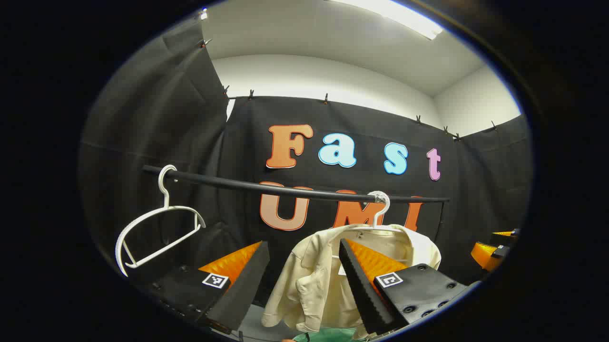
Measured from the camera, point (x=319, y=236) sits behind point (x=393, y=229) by 5.8 cm.
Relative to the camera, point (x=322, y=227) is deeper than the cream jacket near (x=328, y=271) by 52.8 cm.
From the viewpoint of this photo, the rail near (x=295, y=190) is 25.9 cm away.
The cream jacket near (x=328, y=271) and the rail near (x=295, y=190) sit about 24.3 cm from each other.
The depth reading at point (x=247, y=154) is 90.3 cm.
